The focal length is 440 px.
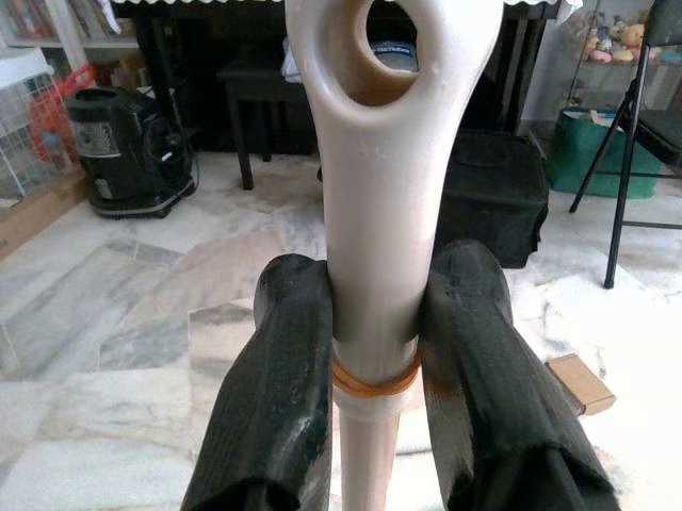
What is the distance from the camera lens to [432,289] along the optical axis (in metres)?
0.088

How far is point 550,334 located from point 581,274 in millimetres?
290

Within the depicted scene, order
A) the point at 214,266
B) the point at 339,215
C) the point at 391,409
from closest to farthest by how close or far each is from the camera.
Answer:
the point at 339,215
the point at 391,409
the point at 214,266

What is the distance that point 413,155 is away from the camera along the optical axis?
6.8 centimetres

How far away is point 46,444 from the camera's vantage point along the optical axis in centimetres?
86.4

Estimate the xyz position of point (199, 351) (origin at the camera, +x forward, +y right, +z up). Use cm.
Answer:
(103.4, -34.4, -22.9)

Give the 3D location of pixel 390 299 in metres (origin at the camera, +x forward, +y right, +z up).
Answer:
(0.085, 0.009, -0.009)

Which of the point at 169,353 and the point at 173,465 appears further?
the point at 169,353

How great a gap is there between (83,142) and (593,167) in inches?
63.28

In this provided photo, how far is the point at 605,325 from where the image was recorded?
1.089 m

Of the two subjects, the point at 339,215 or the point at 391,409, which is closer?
the point at 339,215

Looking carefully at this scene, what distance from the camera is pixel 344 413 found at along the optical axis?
0.115 m

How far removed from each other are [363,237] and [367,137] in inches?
0.73

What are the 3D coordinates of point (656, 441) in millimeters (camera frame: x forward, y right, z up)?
(855, 615, -366)

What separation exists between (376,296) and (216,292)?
1.169m

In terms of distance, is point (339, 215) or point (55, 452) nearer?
point (339, 215)

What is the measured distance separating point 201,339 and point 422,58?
1.088 metres

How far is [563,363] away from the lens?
0.949 m

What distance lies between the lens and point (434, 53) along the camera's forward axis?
62mm

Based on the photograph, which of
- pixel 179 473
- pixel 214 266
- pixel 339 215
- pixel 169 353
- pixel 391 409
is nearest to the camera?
pixel 339 215

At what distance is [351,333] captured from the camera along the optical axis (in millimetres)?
93

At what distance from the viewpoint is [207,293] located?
119.0cm

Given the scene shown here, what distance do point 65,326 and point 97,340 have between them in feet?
0.370
